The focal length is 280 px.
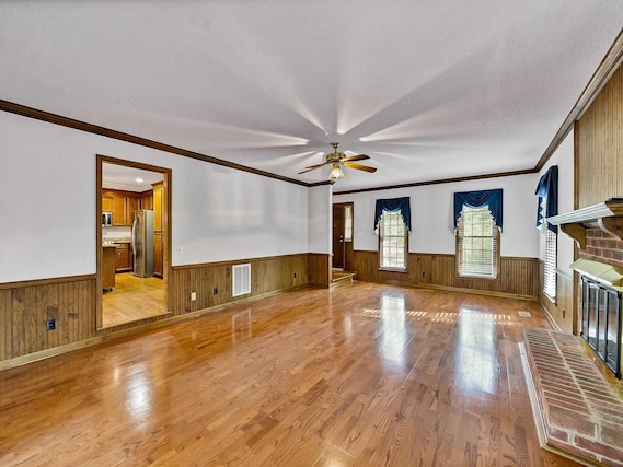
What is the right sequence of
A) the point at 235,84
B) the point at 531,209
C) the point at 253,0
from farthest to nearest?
the point at 531,209, the point at 235,84, the point at 253,0

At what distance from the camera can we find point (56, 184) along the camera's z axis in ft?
10.0

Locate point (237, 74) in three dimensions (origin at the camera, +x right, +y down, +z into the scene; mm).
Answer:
(-605, -1284, 2259)

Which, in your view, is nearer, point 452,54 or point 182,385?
point 452,54

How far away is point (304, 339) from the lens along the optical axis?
3.49 metres

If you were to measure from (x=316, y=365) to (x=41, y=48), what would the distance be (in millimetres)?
3389

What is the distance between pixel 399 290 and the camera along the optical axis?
6432mm

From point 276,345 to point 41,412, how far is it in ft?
6.70

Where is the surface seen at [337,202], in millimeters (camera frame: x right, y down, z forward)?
(761, -897, 8231)

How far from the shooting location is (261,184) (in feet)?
18.9

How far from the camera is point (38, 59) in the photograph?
81.2 inches

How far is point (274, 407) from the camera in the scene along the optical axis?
216 centimetres

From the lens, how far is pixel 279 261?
6287 mm

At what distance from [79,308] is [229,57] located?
128 inches

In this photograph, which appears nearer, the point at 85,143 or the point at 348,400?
the point at 348,400

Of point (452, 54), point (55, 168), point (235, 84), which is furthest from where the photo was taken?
point (55, 168)

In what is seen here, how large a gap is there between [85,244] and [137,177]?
3.56 metres

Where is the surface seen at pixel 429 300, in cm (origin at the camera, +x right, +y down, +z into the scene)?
(231, 131, 553)

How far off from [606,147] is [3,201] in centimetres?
552

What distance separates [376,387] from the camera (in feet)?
8.00

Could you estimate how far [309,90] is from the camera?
248cm

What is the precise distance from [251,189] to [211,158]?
3.44 feet

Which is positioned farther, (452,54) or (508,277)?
(508,277)
